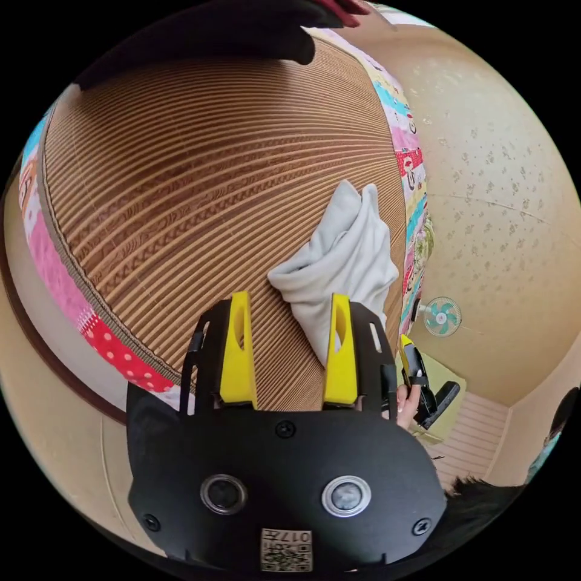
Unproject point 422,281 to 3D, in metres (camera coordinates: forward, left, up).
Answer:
(1.285, -1.177, 0.144)

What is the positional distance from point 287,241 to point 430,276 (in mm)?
1610

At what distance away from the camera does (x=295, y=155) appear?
0.573 feet

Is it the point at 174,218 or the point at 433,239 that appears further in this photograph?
the point at 433,239

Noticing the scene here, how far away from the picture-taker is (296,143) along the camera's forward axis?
170 mm

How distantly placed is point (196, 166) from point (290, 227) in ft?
0.400

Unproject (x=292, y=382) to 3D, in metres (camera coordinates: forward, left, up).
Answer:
(0.277, 0.001, -0.150)

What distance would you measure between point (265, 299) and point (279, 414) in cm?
15.3

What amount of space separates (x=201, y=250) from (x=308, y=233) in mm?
140

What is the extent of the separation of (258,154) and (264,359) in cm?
24.7

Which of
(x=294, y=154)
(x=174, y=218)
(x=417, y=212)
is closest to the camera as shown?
(x=174, y=218)

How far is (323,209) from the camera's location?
9.06 inches

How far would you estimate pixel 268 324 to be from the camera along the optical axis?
8.14 inches

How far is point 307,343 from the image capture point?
280 mm

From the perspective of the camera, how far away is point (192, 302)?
0.136 meters

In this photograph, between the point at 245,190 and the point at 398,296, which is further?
the point at 398,296

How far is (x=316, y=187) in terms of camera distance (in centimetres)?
21.0

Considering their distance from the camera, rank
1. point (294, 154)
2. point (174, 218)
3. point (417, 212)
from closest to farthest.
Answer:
point (174, 218)
point (294, 154)
point (417, 212)

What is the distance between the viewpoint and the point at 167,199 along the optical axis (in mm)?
103

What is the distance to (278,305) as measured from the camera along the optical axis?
212mm

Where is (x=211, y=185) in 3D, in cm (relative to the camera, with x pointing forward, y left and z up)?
(12.5, 7.3, 10.1)

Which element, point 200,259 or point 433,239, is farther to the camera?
point 433,239

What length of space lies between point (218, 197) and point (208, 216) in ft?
0.068
